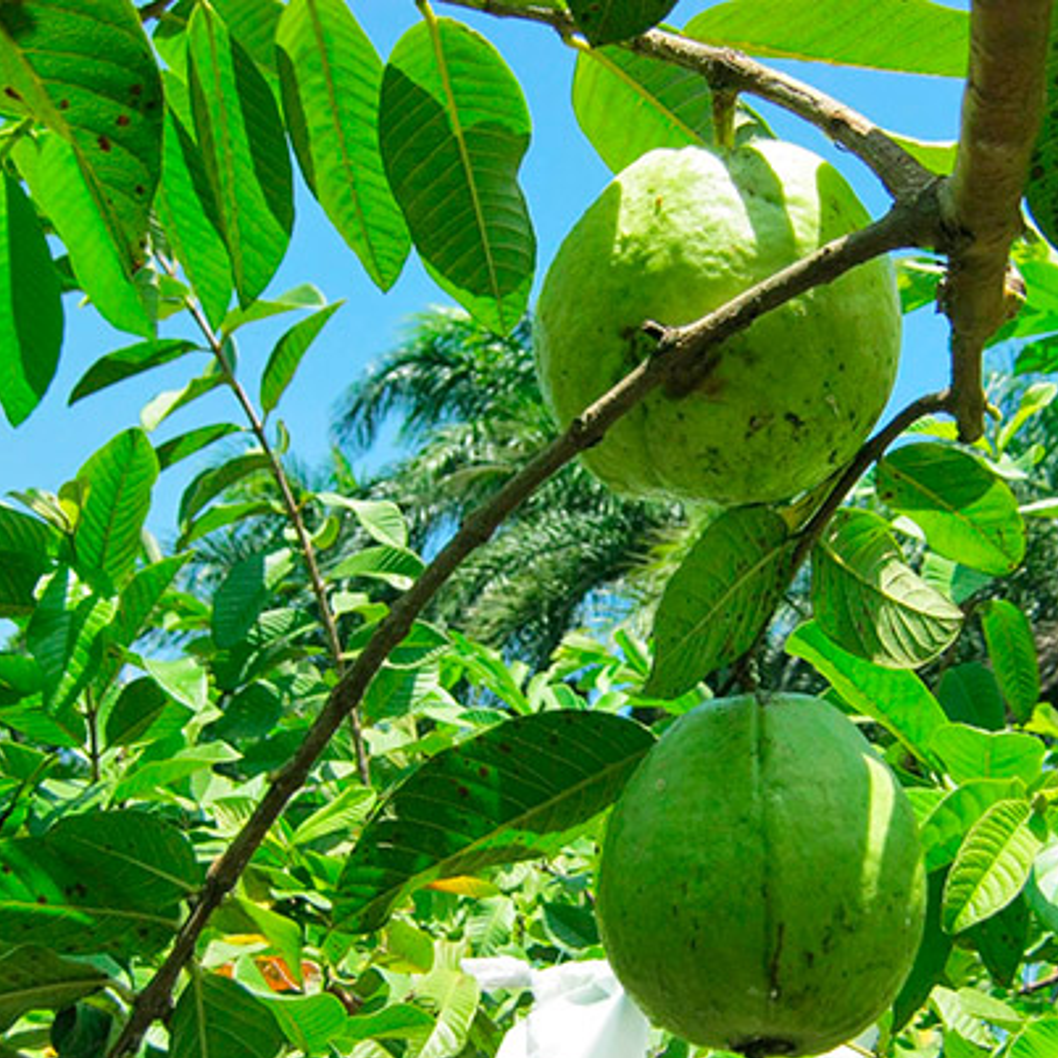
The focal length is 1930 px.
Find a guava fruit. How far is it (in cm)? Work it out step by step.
Pixel: (761, 880)
Edges: (759, 696), (764, 1056)
Size in pixels = √((764 − 759)² + (1056 − 696)²) = 360 px
True size ≈ 9.2 cm
Distance = focal length × true size / size in pixels = 1930 × 9.2 / 360 = 49.3 cm
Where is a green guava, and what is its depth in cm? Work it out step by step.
Pixel: (690, 275)
Edges: (661, 151), (780, 498)
Size in pixels = √((780 − 661)² + (498 − 151)²) = 367 px
True size ≈ 9.6 cm
Distance = focal length × true size / size in pixels = 1930 × 9.6 / 367 = 50.5 cm
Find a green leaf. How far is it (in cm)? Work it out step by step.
Pixel: (488, 806)
Edges: (335, 898), (640, 725)
Size in pixels = √((640 − 335)² + (898 − 725)²) = 351 px
True size ≈ 9.8 cm
Distance = focal length × true size / size in pixels = 1930 × 9.8 / 351 = 53.9 cm
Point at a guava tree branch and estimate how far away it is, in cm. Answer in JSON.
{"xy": [472, 535], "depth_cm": 46.6}
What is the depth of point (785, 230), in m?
0.509
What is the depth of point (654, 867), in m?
0.495
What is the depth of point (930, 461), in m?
0.580
